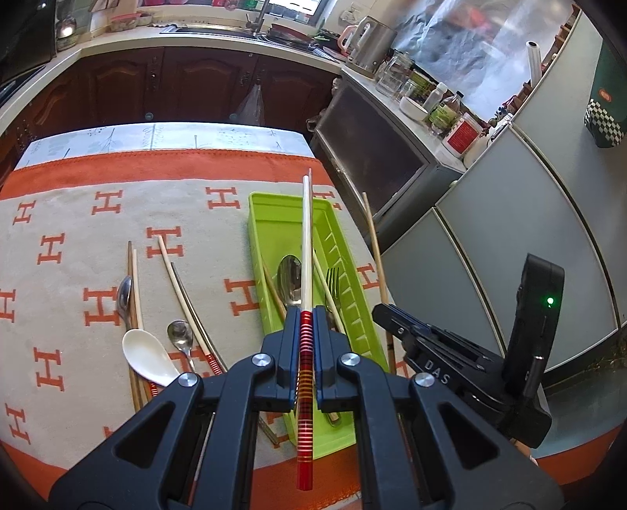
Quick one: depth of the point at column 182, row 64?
587 millimeters
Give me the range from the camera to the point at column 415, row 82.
747 millimeters
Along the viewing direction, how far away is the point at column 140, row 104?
632 millimeters
